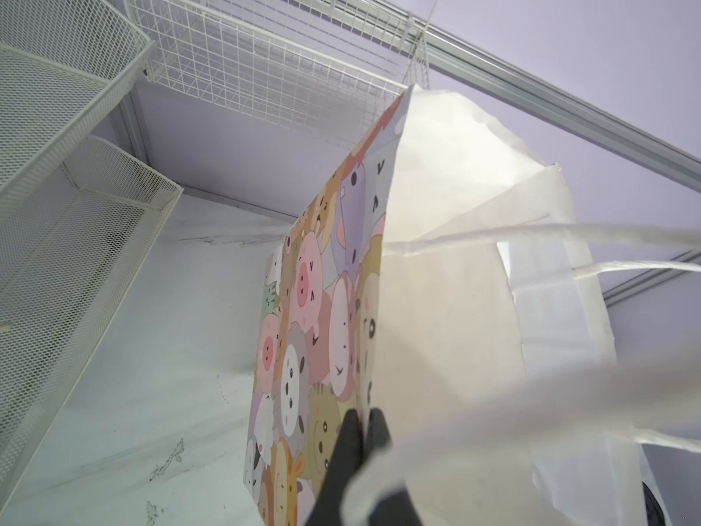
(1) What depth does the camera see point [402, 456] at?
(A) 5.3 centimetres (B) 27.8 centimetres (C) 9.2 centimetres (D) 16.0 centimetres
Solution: D
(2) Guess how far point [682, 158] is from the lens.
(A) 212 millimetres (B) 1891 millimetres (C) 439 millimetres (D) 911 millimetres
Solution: C
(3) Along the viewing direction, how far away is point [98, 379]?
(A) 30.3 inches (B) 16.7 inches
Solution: B
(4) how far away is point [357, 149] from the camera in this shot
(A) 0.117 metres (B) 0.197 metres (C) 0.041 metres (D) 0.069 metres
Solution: A
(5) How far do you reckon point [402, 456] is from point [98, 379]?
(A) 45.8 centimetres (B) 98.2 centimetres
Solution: A
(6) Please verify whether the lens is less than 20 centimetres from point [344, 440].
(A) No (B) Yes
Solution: B
